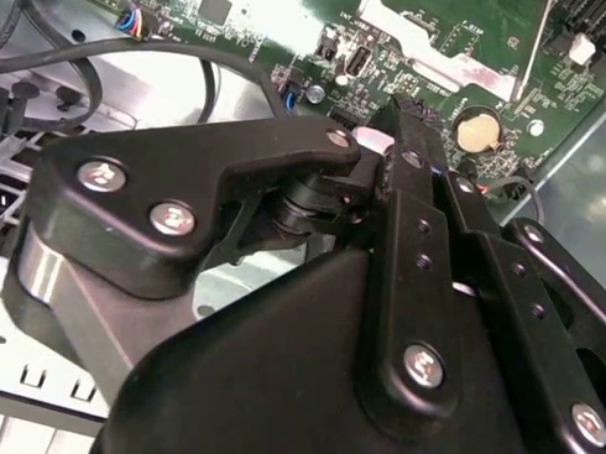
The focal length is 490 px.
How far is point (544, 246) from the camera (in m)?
0.116
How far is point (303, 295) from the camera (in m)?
0.072
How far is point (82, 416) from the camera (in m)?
0.200
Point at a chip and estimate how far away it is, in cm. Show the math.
Location: (215, 8)
Edges: (201, 2), (228, 15)
Span in pixels = sqrt((228 - 201)^2 + (15 - 2)^2) = 30 px
True span: about 1.1 cm
Depth = focal length * true span / span in pixels = 490 * 1.1 / 30 = 18.0 cm
